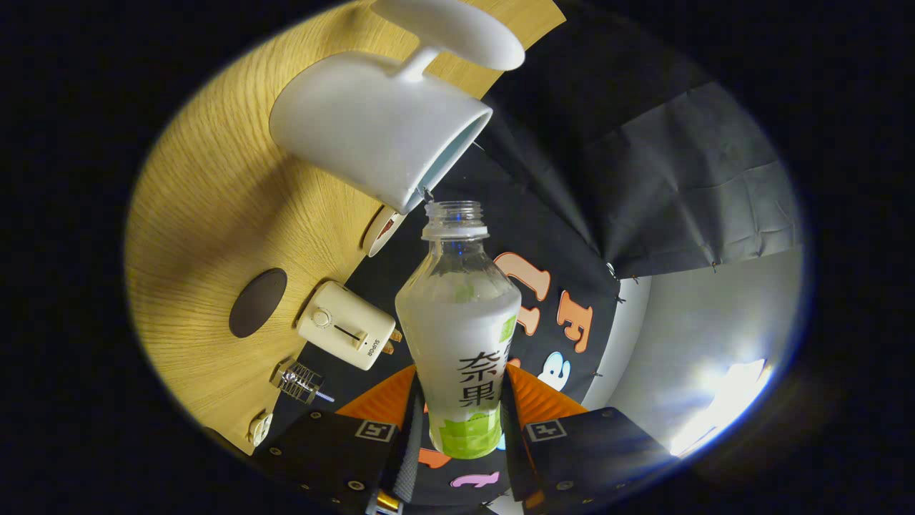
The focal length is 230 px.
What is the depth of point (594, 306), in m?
0.965
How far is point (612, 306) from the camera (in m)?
1.059
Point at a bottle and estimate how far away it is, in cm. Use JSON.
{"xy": [459, 297], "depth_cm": 8.3}
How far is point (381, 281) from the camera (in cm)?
58.1
